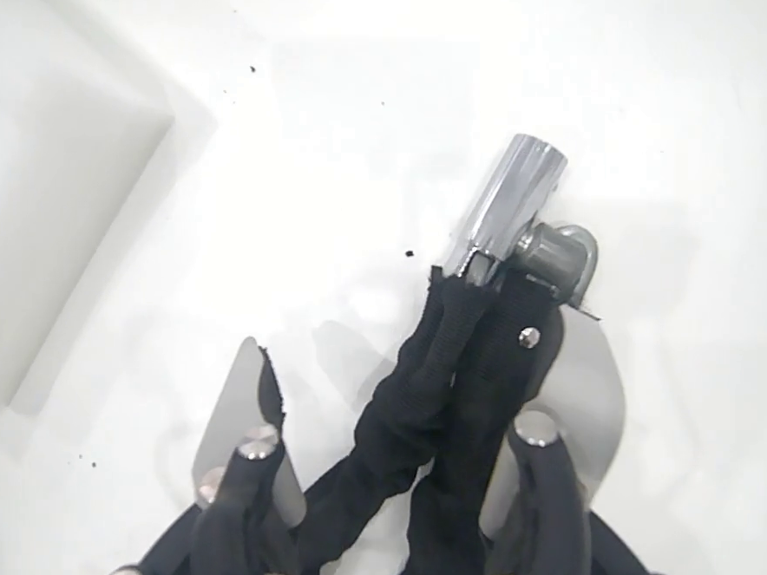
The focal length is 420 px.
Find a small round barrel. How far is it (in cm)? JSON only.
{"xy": [557, 253], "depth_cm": 11.5}
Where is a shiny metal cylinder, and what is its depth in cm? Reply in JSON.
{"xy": [514, 199], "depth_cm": 11.3}
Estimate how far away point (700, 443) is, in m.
0.14
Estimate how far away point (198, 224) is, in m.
0.15
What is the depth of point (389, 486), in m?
0.14
